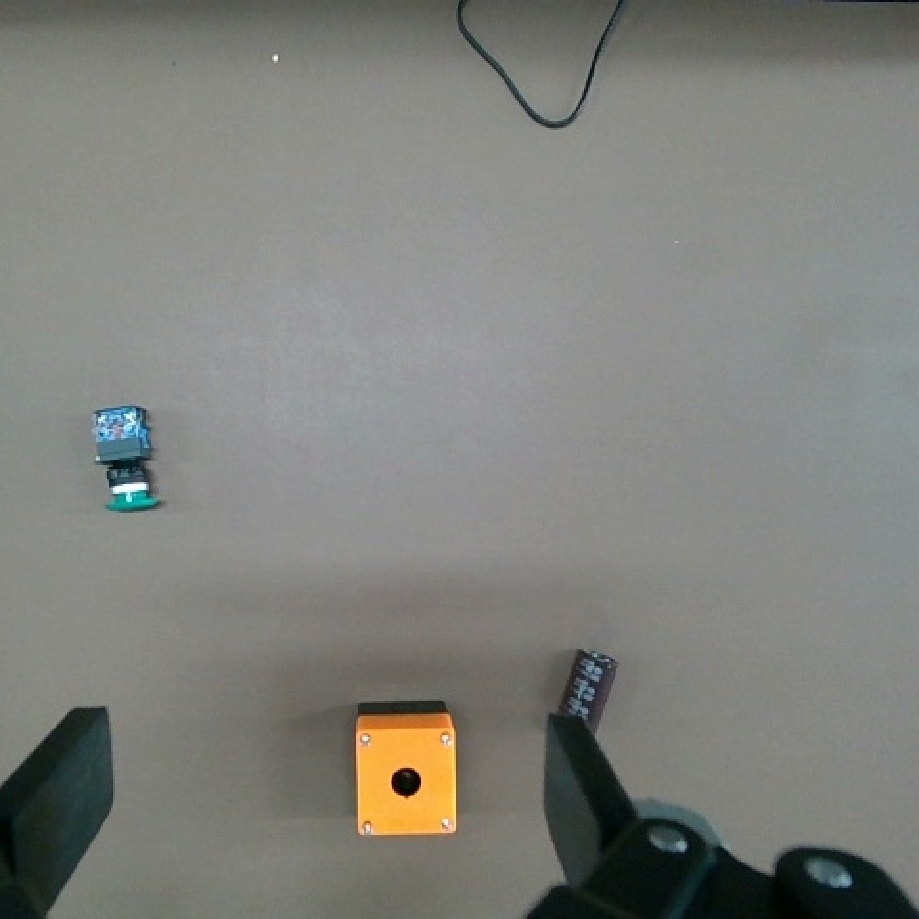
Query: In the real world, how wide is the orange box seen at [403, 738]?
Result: Approximately 7.1 centimeters
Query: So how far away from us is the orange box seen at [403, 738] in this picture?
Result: Approximately 54.0 centimeters
